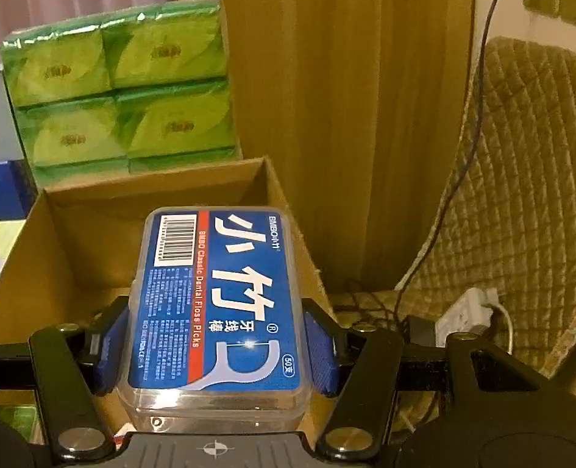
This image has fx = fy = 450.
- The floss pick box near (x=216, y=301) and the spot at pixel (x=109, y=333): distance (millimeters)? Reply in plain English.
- Roughly 30 mm.
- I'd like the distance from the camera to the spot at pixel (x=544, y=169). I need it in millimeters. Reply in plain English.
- I'd estimate 573 mm.
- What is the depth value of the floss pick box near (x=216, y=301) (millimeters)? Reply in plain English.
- That's 118 mm.
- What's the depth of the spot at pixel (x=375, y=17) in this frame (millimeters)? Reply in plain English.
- 699 mm or so.
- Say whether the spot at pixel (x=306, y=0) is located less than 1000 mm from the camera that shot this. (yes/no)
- Yes.
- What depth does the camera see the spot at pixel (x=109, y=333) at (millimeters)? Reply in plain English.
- Approximately 99 mm.
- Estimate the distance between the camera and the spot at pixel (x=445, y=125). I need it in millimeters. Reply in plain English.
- Depth: 857 mm.
